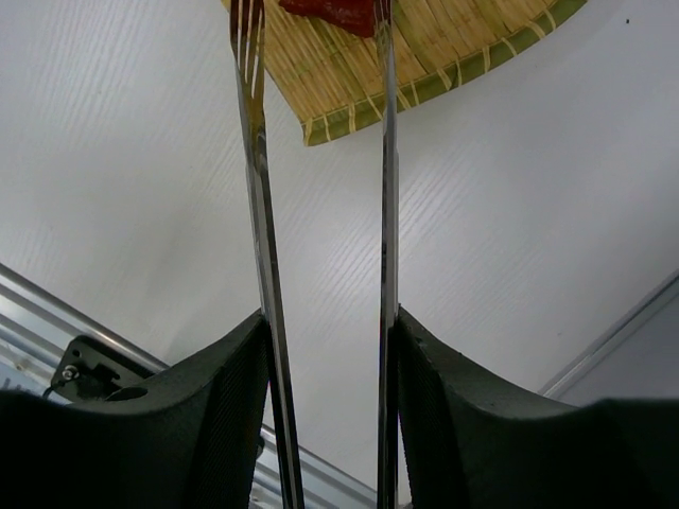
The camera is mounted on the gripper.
camera to point (20, 363) distance pls
(Unit: cm) Roughly is fine.
=> 38 centimeters
Using depth, how far is point (20, 363) from point (180, 85) in cm? Roughly is fine.
=> 30 centimeters
Compute the depth of point (232, 457) in camera coordinates. (Unit: cm) Roughly is fine.
=> 9 centimeters
Point (477, 397) or point (644, 312): which one is farther away from the camera?
=> point (644, 312)
Identify the one closer to the camera: point (156, 35) or point (316, 303).
=> point (156, 35)
Say whether point (180, 85) is located less than 40 centimeters from the camera that shot this. True or false?
=> true
